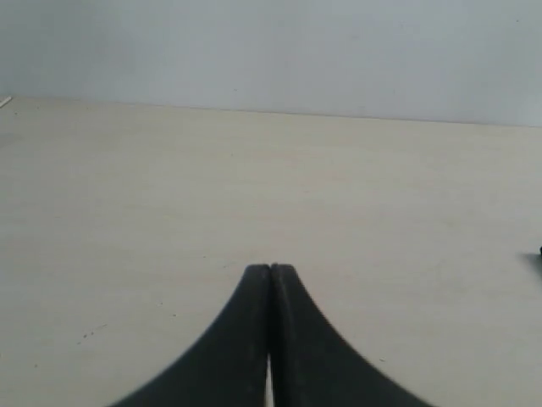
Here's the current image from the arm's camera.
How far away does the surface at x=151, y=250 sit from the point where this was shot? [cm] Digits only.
38.5
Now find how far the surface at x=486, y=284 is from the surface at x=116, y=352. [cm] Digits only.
30.9
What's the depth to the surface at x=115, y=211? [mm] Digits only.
432
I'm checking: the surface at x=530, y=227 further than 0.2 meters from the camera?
Yes
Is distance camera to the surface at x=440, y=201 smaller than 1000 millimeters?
Yes
